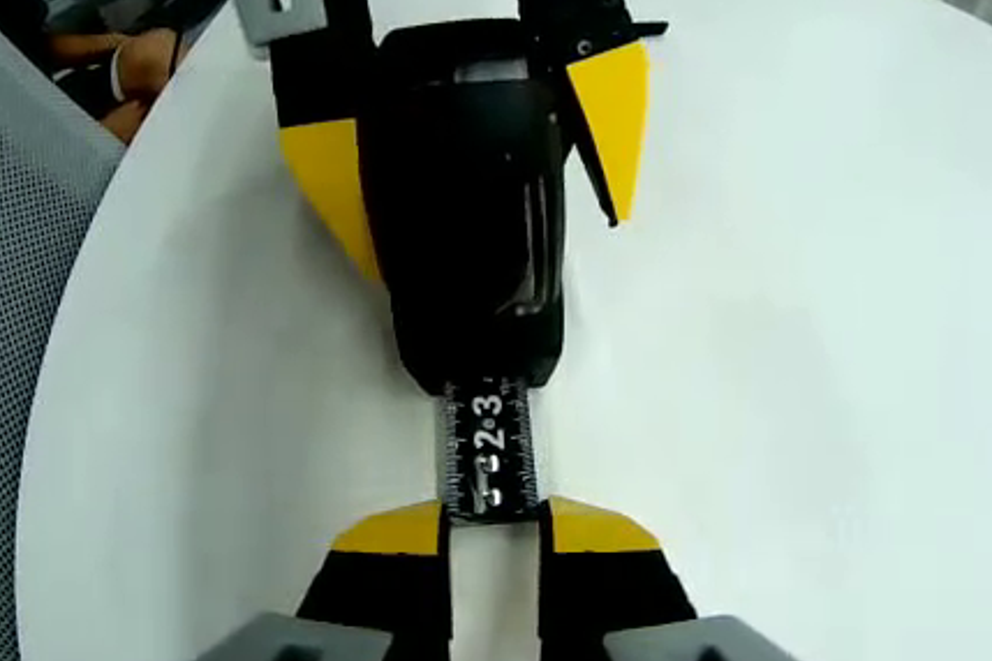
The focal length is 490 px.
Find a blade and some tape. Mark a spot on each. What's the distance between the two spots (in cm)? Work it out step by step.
Blade: at (486, 447), depth ≈ 11.9 cm
Tape: at (472, 234), depth ≈ 10.2 cm
Difference in the image plane ≈ 5.2 cm
Depth difference = 11.9 - 10.2 = 1.7 cm
Distance = √(difference in the image plane² + depth difference²) = √(5.2² + 1.7²) = 5.5 cm
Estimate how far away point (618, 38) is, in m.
0.105
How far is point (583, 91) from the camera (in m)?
0.110
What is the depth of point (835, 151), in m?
0.200
